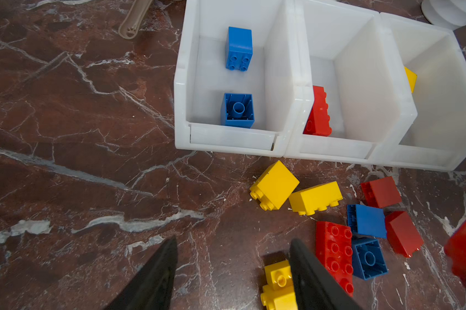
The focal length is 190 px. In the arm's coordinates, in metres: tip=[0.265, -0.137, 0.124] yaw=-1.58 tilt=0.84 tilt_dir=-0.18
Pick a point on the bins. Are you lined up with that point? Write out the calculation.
Bins: at (233, 141)
Where the gripper would land if it went straight down: (210, 233)
Error right in the picture ≈ 0.017 m
Error up in the picture ≈ 0.086 m
Picture right, in the arm's axes = (cos(yaw), sin(yaw)) = (cos(-1.58), sin(-1.58)) = (-0.009, -1.000)
Picture up, in the arm's axes = (-sin(yaw), cos(yaw)) = (1.000, -0.009)
Move = error right × picture right + error up × picture up = 0.017 × (-0.009, -1.000) + 0.086 × (1.000, -0.009) = (0.086, -0.018) m
New position = tip + move = (0.265, -0.137) + (0.086, -0.018) = (0.351, -0.155) m
Length of the move = √(0.086² + (-0.018)²) = 0.088 m
Lined up (within 0.02 m)? 0.088 ≥ 0.02, so no
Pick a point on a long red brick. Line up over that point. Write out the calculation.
Long red brick: at (318, 112)
Where the gripper would land if it went straight down: (210, 233)
Error right in the picture ≈ 0.127 m
Error up in the picture ≈ 0.130 m
Picture right, in the arm's axes = (cos(yaw), sin(yaw)) = (cos(-1.58), sin(-1.58)) = (-0.009, -1.000)
Picture up, in the arm's axes = (-sin(yaw), cos(yaw)) = (1.000, -0.009)
Move = error right × picture right + error up × picture up = 0.127 × (-0.009, -1.000) + 0.130 × (1.000, -0.009) = (0.129, -0.128) m
New position = tip + move = (0.265, -0.137) + (0.129, -0.128) = (0.394, -0.265) m
Length of the move = √(0.129² + (-0.128)²) = 0.182 m
Already lined up (within 0.02 m)? 0.182 ≥ 0.02, so no
